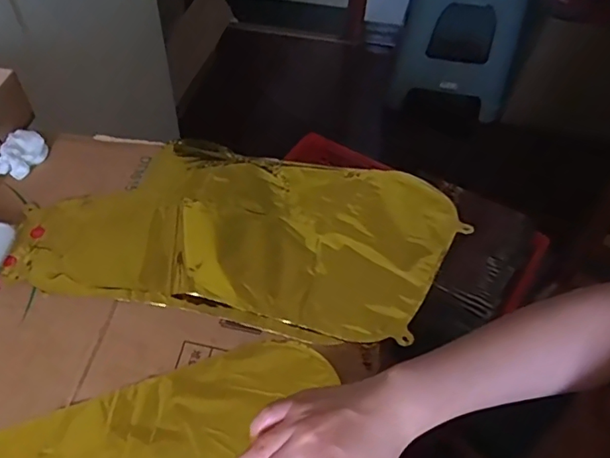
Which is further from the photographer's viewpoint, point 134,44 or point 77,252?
point 134,44

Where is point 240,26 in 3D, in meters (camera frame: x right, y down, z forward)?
(-0.258, -0.801, 2.089)

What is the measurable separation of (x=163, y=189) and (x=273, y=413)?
28.9 centimetres

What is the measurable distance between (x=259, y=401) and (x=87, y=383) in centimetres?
14.8

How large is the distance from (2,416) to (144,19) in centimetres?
113.5

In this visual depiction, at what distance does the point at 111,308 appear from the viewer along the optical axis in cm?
46.9

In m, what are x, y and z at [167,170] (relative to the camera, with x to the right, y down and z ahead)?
(-0.157, -0.067, 0.585)

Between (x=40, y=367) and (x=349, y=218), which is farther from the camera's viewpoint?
(x=349, y=218)

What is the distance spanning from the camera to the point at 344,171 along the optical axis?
23.68 inches

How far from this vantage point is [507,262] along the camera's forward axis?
0.830 m

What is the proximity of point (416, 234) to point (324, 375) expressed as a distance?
0.186m

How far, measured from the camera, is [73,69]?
1.383 metres

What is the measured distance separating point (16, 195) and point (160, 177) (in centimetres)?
16.4

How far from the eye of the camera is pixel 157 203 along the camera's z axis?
553mm

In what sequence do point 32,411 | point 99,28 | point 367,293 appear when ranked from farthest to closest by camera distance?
1. point 99,28
2. point 367,293
3. point 32,411

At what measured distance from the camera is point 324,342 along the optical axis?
18.46 inches

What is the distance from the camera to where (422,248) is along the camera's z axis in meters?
0.545

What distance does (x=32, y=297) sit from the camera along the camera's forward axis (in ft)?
1.554

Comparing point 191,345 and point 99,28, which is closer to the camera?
point 191,345

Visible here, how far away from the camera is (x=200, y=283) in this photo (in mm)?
487

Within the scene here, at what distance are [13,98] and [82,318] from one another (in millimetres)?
309

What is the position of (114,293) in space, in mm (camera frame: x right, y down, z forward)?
(-182, 62, 481)

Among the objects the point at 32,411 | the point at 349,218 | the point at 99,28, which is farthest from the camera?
the point at 99,28
